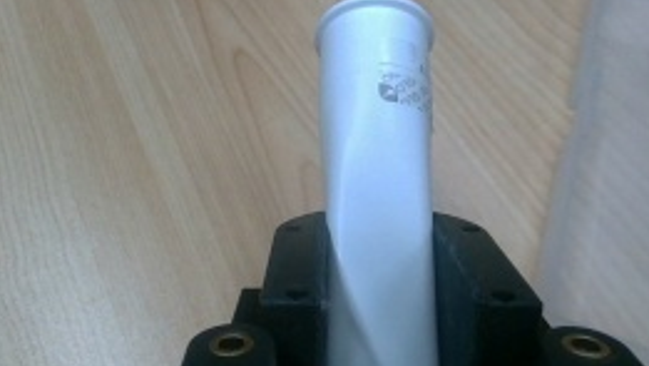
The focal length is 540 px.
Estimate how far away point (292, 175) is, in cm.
18.0
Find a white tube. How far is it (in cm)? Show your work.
Pixel: (381, 237)
Opposite edges: (328, 225), (430, 225)
Size in the image = 430 - 328 = 102 px
Real size ~ 1.9 cm
Distance = focal length * real size / size in the image = 540 * 1.9 / 102 = 10.1 cm
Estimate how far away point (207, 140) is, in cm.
18.6
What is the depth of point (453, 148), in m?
0.187
